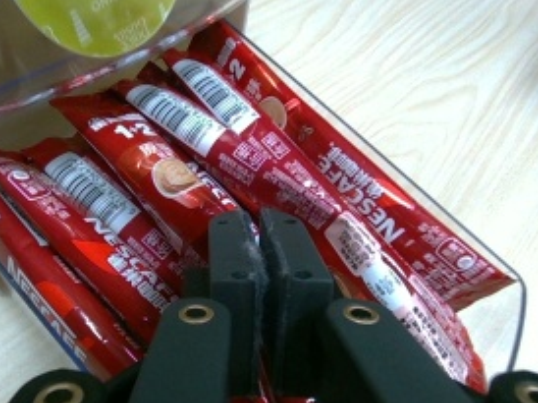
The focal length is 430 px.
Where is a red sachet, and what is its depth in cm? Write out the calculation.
Position in the image: (87, 329)
Edges: (22, 288), (57, 256)
Span in the image = sqrt((57 - 22)^2 + (288 - 256)^2) = 47 px
True span: about 1.3 cm
Depth = focal length * true span / span in the image = 430 * 1.3 / 47 = 11.9 cm
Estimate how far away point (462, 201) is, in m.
0.242
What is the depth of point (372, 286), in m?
0.121
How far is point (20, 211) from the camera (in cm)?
12.8
